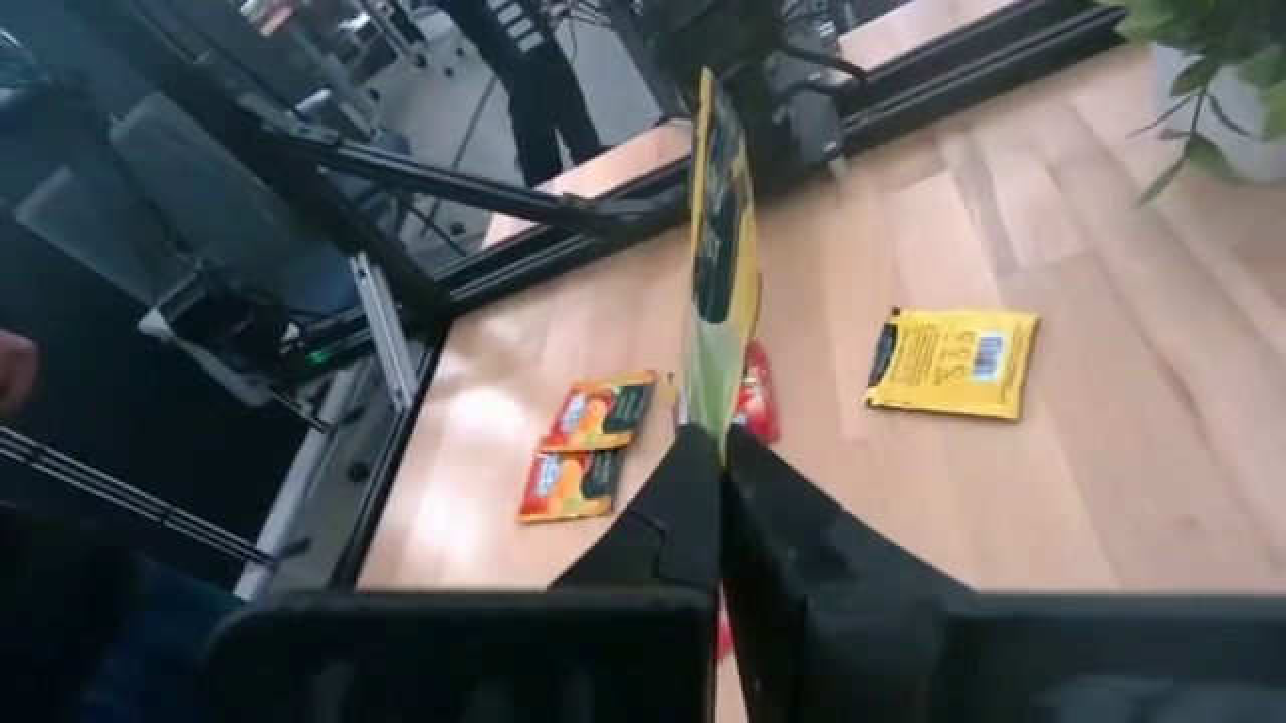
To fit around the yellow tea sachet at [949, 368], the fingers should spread 7 cm.
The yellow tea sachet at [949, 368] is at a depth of 33 cm.
